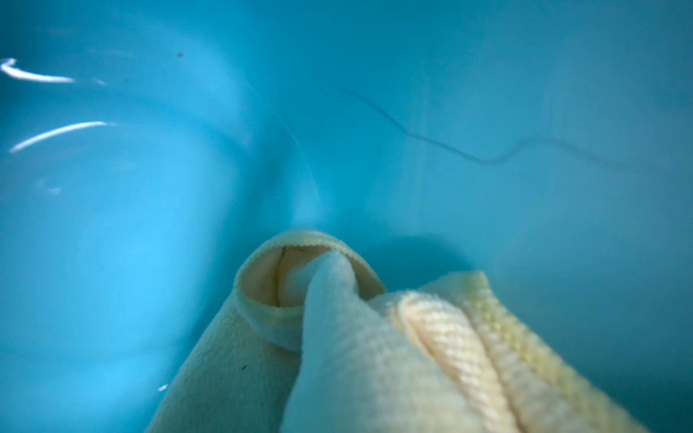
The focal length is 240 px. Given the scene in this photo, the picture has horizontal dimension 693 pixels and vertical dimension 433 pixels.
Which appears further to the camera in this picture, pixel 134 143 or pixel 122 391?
pixel 122 391

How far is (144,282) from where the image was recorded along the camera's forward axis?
105 millimetres

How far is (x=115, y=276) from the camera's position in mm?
100

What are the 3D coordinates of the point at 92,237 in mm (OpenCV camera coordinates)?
(-94, 9, 92)

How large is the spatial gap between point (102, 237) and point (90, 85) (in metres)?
0.051

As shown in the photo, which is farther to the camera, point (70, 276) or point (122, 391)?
point (122, 391)

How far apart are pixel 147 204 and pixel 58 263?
0.115ft

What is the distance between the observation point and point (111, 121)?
0.279 feet

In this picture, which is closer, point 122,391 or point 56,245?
point 56,245

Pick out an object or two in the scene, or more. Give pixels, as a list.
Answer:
- cloth [374, 356]

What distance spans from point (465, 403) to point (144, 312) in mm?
129

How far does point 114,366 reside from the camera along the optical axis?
4.39 inches

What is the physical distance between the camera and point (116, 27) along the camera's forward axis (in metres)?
0.076

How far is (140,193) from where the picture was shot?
95 millimetres

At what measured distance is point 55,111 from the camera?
0.256ft

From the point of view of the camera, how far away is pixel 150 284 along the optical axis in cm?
10.6

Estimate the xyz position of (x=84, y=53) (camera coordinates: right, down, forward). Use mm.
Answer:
(-80, -47, 76)

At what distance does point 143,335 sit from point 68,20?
11.4cm
